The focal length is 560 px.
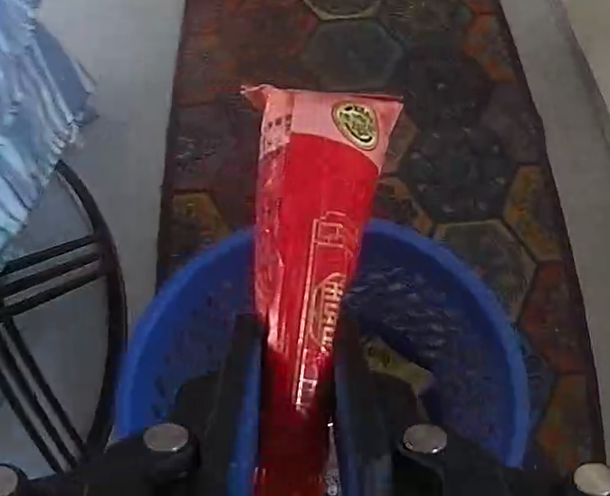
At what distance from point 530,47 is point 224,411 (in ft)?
2.48

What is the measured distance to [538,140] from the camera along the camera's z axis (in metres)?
0.64

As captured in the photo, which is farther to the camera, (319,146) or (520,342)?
(520,342)

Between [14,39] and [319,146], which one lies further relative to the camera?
[14,39]

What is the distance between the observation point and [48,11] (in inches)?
31.93

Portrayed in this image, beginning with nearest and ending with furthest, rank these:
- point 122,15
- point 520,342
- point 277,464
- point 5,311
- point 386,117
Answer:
point 277,464, point 386,117, point 5,311, point 520,342, point 122,15

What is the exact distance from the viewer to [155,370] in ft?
1.18

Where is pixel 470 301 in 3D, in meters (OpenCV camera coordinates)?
(0.103, 0.035, 0.338)

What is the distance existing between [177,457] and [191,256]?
57.0cm

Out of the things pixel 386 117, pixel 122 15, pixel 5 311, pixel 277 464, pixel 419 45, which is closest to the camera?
pixel 277 464

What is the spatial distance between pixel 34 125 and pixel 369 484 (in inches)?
19.99

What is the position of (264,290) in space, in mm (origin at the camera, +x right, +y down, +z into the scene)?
(-8, 8, 107)

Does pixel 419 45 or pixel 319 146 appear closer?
pixel 319 146

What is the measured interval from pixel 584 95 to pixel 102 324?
674 millimetres

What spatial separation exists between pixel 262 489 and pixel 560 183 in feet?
2.03

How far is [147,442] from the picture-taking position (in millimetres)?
74

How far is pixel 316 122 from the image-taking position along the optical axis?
0.12 meters

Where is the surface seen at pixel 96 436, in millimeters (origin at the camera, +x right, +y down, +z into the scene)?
(-225, 211, 554)

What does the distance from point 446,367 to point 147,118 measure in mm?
503

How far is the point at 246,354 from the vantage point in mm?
97

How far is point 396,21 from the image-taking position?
2.391 ft

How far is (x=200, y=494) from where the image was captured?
69 mm

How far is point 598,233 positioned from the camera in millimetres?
589
